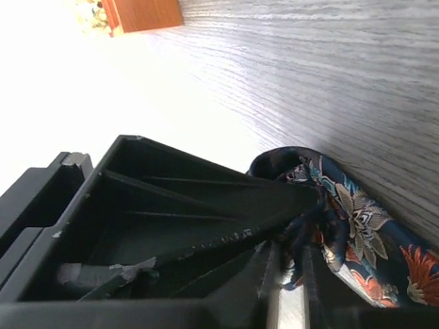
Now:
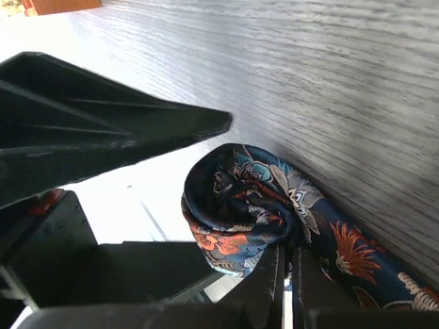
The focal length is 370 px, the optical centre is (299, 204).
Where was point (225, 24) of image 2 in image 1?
[338, 30]
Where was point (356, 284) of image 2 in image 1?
on the gripper
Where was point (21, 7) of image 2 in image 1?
[108, 28]
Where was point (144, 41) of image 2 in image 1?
[226, 57]
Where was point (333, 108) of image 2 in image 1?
out of view
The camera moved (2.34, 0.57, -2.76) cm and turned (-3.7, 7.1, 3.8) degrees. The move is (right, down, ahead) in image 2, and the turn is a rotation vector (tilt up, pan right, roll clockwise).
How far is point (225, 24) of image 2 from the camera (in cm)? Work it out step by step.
Match in image 1: (338, 30)
Lens distortion: small
Corrected for the turn = (338, 30) rotated by (3.7, -7.1, -3.8) degrees = (280, 0)
Shift in x = 280 - 225 = 55 px
Pixels from centre = 280 - 299 = -19 px
Depth = (focal length · move right - pixels from centre · move ahead) / shift = (370 · 2.34 - (-19) · (-2.76)) / 55 = (865.8 - 52.44) / 55 = 813.36 / 55 = 14.8 cm
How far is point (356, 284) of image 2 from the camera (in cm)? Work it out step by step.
Match in image 1: it moves with the camera, so can't triangulate
Estimated depth ≈ 11.7 cm
